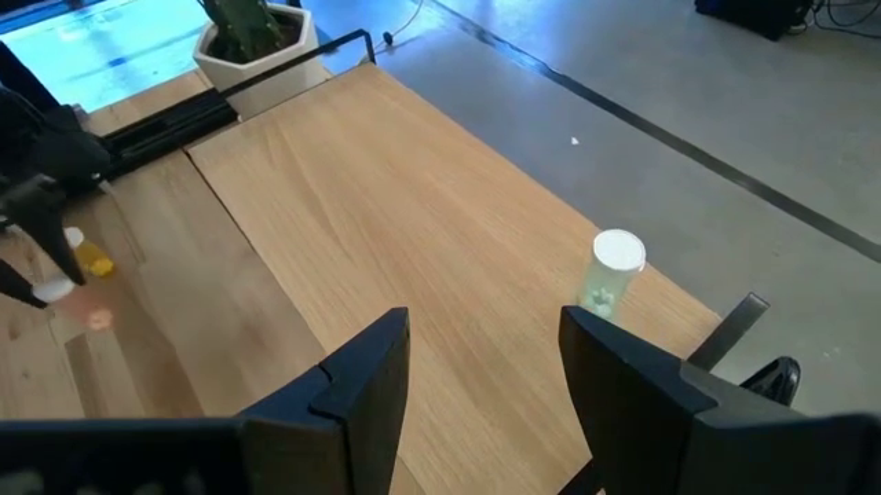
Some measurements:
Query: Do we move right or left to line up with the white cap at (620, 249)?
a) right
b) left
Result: a
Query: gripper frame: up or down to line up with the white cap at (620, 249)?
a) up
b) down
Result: b
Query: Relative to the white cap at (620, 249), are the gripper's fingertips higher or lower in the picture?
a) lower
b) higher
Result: a
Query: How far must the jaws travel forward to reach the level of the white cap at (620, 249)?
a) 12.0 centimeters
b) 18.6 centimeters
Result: a
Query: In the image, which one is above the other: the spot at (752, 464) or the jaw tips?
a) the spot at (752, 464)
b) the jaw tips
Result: b
